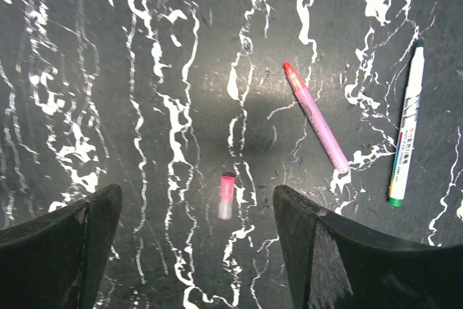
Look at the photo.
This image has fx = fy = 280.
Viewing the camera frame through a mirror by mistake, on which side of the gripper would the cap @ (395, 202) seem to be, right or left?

Left.

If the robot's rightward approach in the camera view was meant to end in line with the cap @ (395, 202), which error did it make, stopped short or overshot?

Stopped short.

